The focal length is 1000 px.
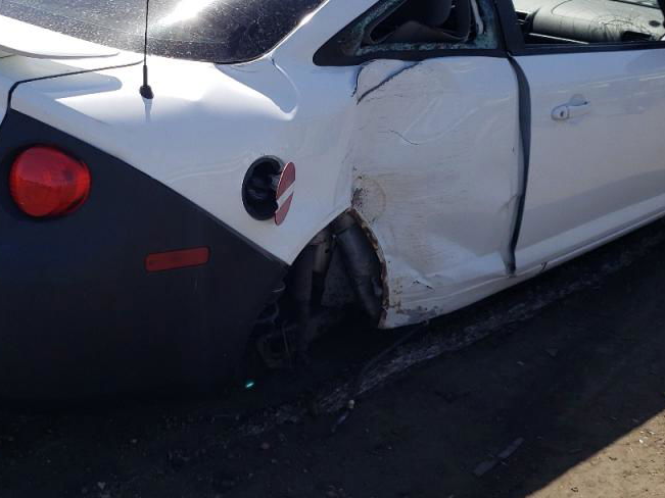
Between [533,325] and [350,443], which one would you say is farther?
[533,325]

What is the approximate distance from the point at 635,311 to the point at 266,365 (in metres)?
1.80

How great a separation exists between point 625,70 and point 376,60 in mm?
1290

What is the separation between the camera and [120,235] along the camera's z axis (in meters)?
2.31

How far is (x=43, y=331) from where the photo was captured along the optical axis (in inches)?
90.9

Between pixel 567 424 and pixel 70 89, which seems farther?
pixel 567 424

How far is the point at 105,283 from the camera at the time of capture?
7.60 feet

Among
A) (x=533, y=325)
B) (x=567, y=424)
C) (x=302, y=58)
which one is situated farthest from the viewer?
(x=533, y=325)

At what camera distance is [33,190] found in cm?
228

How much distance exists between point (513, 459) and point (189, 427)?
98cm

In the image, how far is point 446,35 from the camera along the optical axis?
3250 millimetres

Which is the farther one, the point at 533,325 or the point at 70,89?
the point at 533,325

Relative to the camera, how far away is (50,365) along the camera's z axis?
7.78 feet

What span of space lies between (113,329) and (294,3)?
1.10 m

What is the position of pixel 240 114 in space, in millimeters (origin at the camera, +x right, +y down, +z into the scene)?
(-233, -341, 2518)

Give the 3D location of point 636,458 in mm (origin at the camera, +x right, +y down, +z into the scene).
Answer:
(915, 633, 3189)

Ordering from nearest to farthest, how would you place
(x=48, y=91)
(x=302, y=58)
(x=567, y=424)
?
(x=48, y=91), (x=302, y=58), (x=567, y=424)

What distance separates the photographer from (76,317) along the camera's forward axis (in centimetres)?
232

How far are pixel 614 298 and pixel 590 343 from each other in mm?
497

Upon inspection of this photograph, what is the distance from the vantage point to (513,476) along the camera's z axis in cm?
303

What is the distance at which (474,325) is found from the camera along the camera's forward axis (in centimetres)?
396

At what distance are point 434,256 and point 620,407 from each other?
82cm

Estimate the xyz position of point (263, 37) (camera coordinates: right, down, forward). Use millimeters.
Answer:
(-193, -589, 2752)
